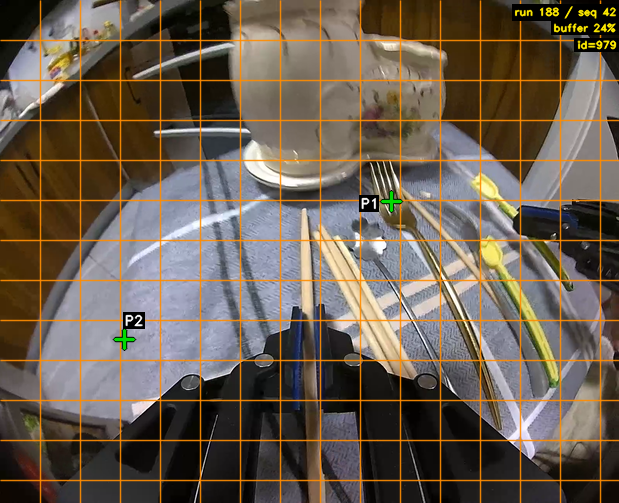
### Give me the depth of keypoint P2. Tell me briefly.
Looks like 122 millimeters.

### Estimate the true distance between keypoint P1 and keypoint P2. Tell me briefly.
They're about 225 millimeters apart.

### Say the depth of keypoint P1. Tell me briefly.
176 millimeters from the camera.

